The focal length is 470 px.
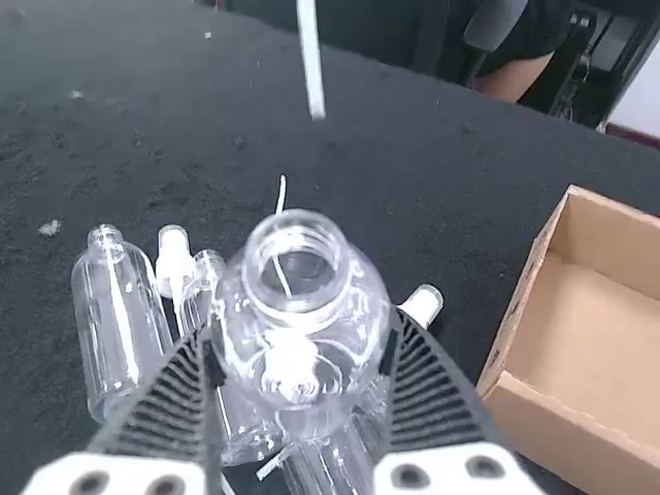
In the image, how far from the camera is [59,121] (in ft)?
1.140

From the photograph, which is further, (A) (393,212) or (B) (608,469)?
(A) (393,212)

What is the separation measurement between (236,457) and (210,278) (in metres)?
0.086

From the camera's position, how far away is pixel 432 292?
0.263 metres

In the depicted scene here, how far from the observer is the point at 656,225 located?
0.815 ft

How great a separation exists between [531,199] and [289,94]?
0.200 m

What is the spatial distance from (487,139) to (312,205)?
5.83 inches

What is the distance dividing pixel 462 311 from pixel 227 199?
16.3cm

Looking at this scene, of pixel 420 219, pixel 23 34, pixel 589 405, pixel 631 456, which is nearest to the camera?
pixel 631 456

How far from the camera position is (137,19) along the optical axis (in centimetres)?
43.7

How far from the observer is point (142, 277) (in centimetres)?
24.0

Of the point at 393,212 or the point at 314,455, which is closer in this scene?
the point at 314,455

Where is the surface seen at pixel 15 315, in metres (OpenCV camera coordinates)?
(-0.165, 0.040, 0.251)

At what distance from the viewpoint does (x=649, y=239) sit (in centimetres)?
25.5

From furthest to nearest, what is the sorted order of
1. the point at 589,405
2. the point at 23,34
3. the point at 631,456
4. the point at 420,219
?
the point at 23,34 → the point at 420,219 → the point at 589,405 → the point at 631,456

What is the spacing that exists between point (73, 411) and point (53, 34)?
352 mm

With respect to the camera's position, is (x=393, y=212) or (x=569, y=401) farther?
(x=393, y=212)

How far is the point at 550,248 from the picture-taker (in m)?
0.291

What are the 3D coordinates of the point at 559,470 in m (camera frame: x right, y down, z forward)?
(0.104, 0.102, 0.208)

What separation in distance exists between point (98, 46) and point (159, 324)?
0.991 feet

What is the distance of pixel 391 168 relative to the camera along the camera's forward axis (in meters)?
0.332

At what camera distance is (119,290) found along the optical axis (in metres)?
0.226

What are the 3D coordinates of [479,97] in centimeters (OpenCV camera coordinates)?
(12.6, -11.7, 38.3)
